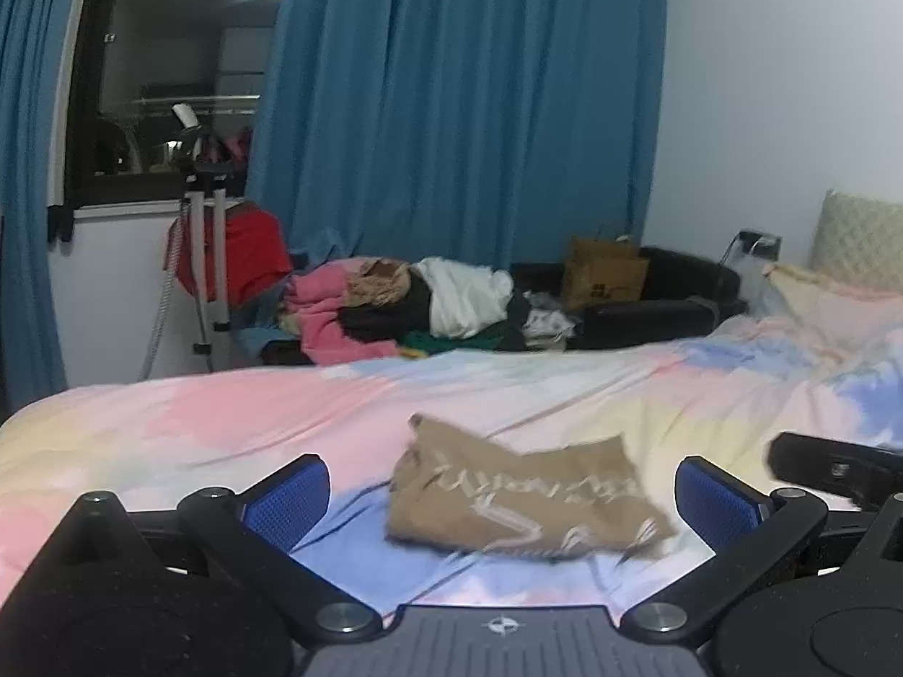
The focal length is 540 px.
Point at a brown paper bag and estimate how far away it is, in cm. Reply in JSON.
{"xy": [604, 277], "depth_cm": 197.2}
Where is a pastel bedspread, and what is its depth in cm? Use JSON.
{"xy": [160, 443], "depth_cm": 58.5}
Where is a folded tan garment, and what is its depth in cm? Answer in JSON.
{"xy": [528, 497], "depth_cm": 55.2}
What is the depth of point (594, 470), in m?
0.624
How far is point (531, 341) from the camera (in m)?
1.617
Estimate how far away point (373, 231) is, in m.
1.845
